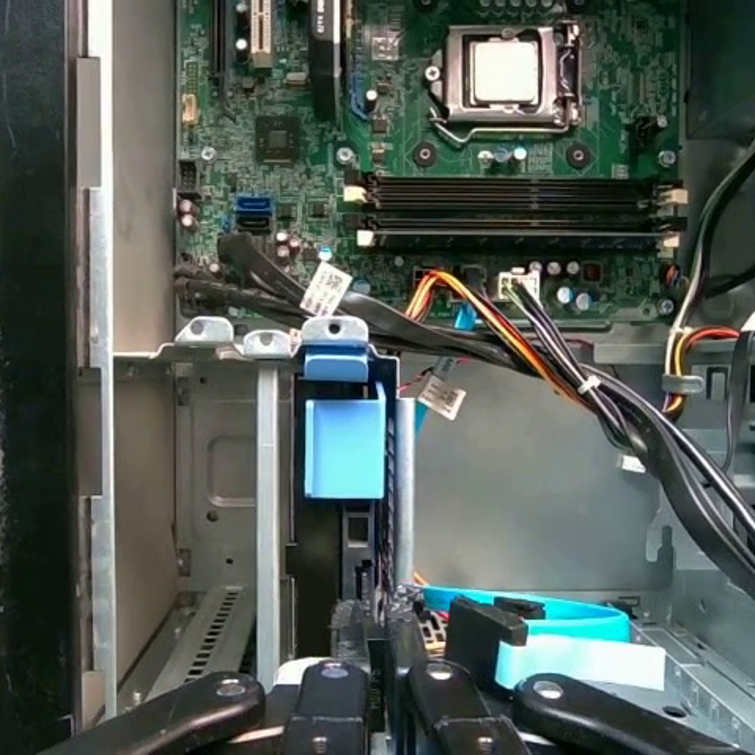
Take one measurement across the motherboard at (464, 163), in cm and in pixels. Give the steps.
Actual size ≈ 23.8 cm
Opposite edges: (180, 163), (677, 163)
Apparent size = 677 - 180 = 497 px
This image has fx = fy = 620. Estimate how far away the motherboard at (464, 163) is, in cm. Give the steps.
Depth = focal length × actual size / apparent size = 620 × 23.8 / 497 = 29.7 cm
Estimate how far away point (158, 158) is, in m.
0.272
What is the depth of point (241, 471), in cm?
31.8
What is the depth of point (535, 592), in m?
0.325
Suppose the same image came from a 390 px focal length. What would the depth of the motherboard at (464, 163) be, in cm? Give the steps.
Depth = focal length × actual size / apparent size = 390 × 23.8 / 497 = 18.7 cm
